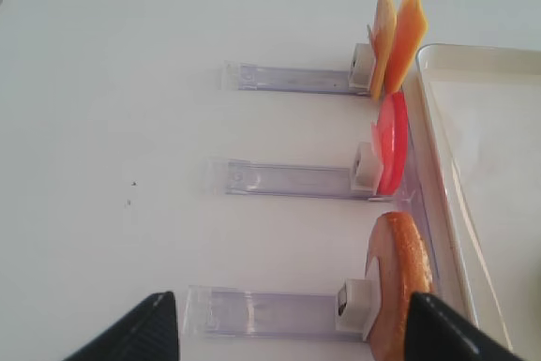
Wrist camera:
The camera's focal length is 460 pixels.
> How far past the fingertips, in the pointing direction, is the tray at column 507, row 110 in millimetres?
372
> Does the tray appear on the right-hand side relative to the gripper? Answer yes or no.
Yes
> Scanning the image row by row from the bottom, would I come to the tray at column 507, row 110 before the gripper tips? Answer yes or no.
No
